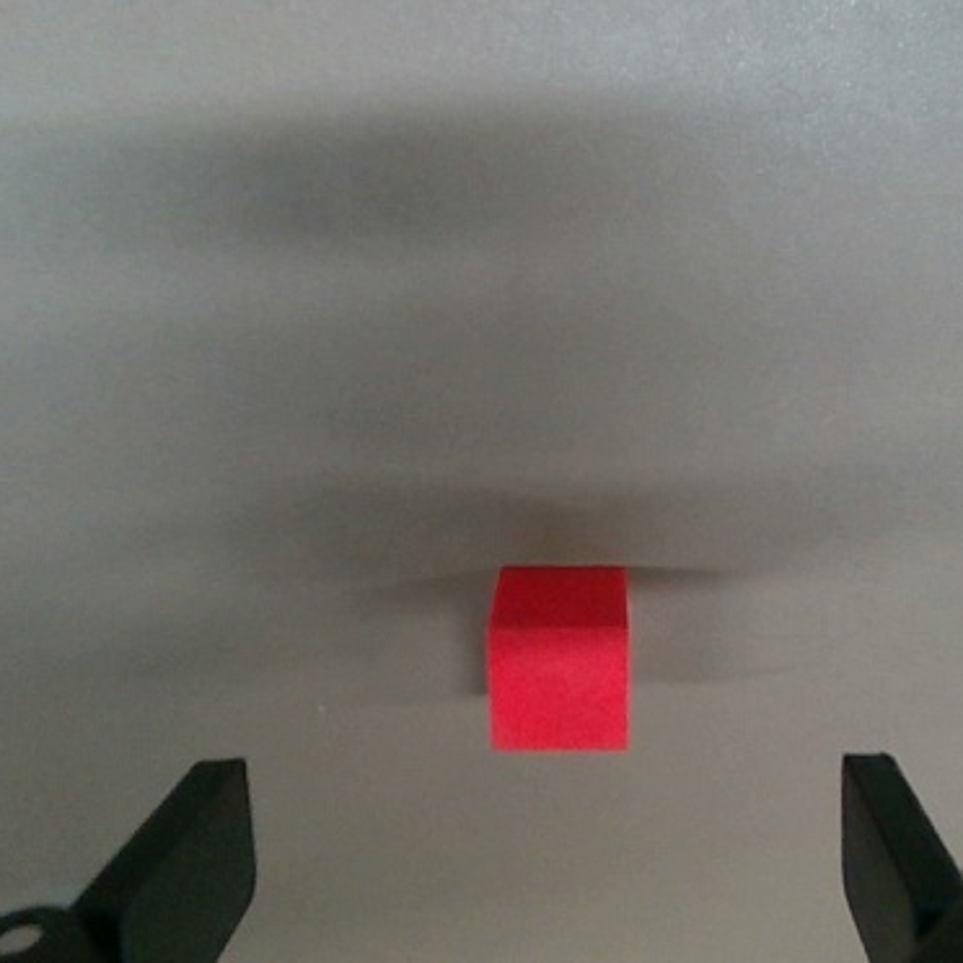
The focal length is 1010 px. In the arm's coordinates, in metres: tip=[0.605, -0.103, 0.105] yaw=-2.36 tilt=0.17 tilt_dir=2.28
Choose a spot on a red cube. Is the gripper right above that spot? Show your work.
Red cube: pixel (560, 630)
Spot straight below the gripper: (574, 513)
Error right in the image ~ -0.003 m
Error up in the image ~ -0.018 m
Image right, in the arm's axes = (cos(yaw), sin(yaw)) = (cos(-2.36), sin(-2.36)) = (-0.710, -0.704)
Image up, in the arm's axes = (-sin(yaw), cos(yaw)) = (0.704, -0.710)
Move = error right * image right + error up * image up = -0.003 * (-0.710, -0.704) + (-0.018) * (0.704, -0.710) = (-0.011, 0.015) m
Goal = tip + move = (0.605, -0.103) + (-0.011, 0.015) = (0.594, -0.088) m
Length of the move = sqrt((-0.011)**2 + 0.015**2) = 0.019 m
Lined up (within 0.02 m)? 0.019 < 0.02, so yes
